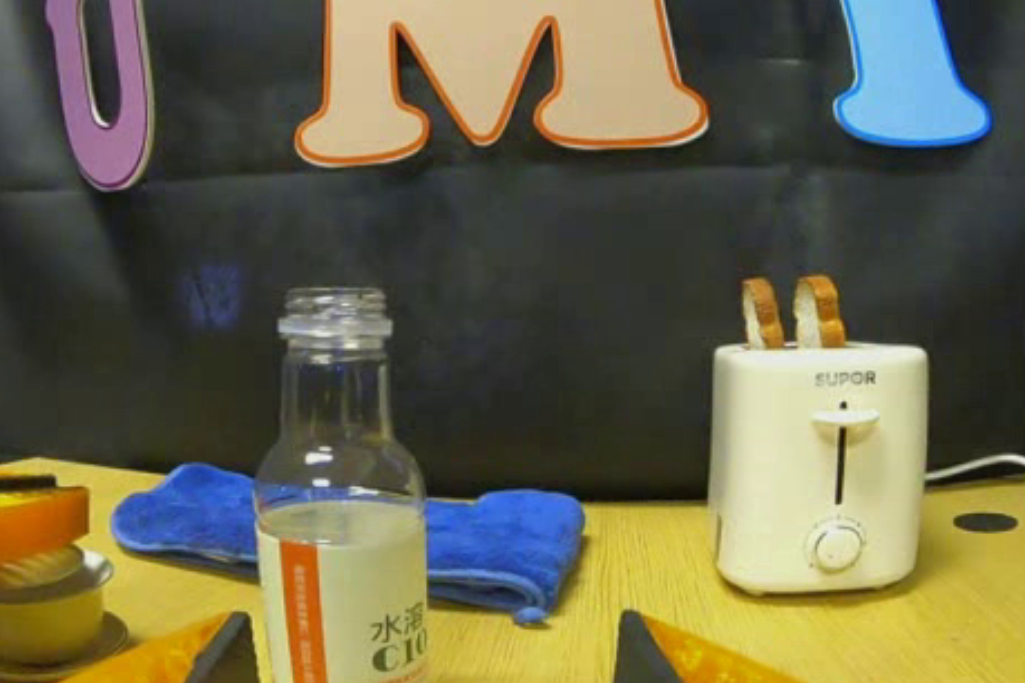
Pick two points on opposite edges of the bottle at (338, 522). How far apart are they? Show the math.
Actual size ≈ 5.8 cm
Opposite edges: (258, 526), (423, 519)
Apparent size = √((423 - 258)² + (526 - 519)²) = 165 px
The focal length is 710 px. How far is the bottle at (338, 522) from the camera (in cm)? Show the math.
Depth = focal length · actual size / apparent size = 710 · 5.8 / 165 = 25.0 cm
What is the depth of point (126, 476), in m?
0.710
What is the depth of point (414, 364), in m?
0.648
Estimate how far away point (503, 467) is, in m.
0.648
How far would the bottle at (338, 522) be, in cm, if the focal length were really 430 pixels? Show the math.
Depth = focal length · actual size / apparent size = 430 · 5.8 / 165 = 15.1 cm
